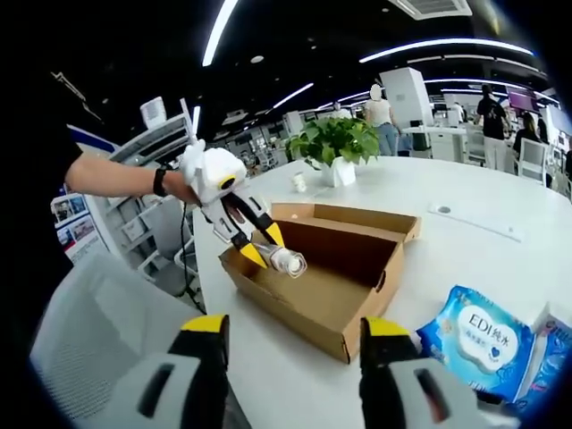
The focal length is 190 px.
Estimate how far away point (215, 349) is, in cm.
7.0
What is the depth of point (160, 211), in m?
1.320
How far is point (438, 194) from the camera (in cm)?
46.7
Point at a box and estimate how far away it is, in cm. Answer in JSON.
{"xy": [350, 248], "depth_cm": 30.4}
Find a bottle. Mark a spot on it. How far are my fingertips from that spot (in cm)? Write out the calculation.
Where the fingertips would meet: pixel (309, 306), depth ~ 12.8 cm
Bottle: pixel (282, 259), depth ~ 24.3 cm
Forward = object depth - fingertip depth = 24.3 - 12.8 = 11.5 cm
Right of the fingertips ~ -2.6 cm
Down from the fingertips ~ -1.6 cm
Distance = sqrt(forward**2 + right**2 + down**2) = sqrt(11.5**2 + (-2.6)**2 + (-1.6)**2) = 11.9 cm
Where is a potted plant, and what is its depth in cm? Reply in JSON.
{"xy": [334, 143], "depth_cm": 63.7}
